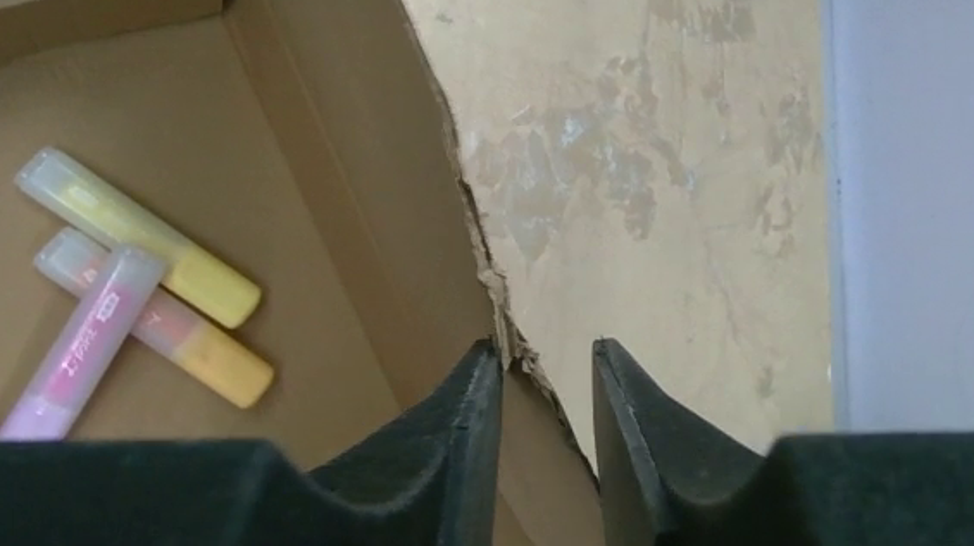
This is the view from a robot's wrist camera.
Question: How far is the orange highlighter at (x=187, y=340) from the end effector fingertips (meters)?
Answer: 0.270 meters.

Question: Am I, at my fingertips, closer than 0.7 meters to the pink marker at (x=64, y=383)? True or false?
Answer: True.

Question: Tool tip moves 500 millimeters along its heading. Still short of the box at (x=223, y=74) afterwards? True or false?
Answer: False.

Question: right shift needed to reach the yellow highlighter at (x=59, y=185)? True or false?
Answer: False.

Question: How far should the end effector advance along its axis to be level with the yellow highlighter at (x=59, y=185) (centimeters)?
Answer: 15.2 centimeters.

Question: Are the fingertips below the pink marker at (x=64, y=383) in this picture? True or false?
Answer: False.

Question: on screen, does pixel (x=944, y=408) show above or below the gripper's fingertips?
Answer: Below.

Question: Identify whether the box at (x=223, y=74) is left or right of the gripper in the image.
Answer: Left.

